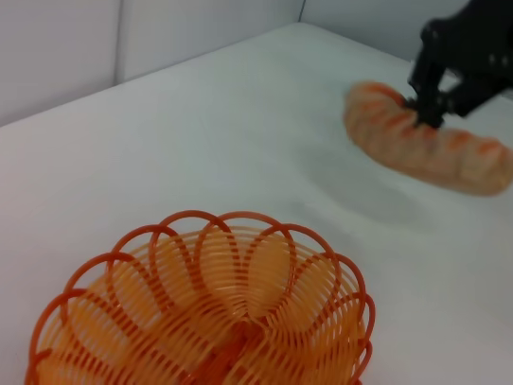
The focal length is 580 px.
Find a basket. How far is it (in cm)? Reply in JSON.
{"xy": [227, 302], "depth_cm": 31.0}
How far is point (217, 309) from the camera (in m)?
0.305
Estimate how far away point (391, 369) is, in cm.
31.6
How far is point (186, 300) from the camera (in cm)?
30.2
